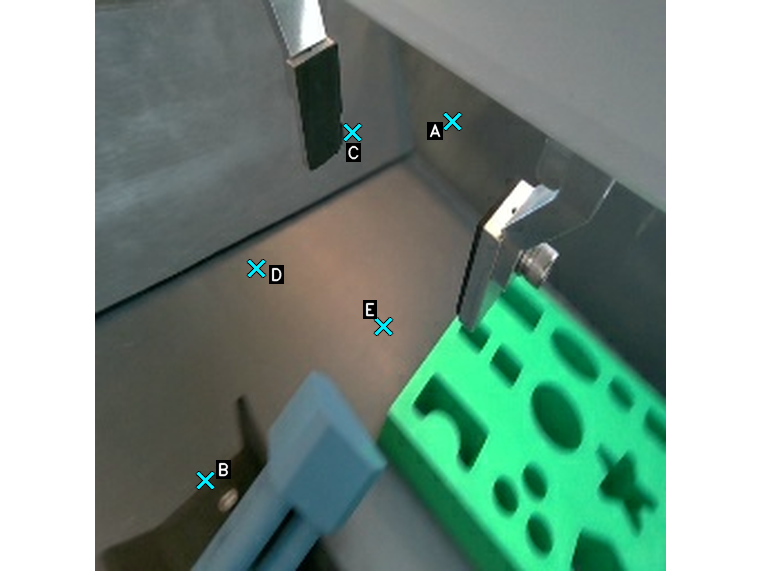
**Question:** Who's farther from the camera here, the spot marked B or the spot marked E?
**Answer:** The spot marked E.

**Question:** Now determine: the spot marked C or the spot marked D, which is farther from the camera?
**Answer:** The spot marked C.

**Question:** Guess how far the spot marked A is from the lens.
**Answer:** ~54.5 cm.

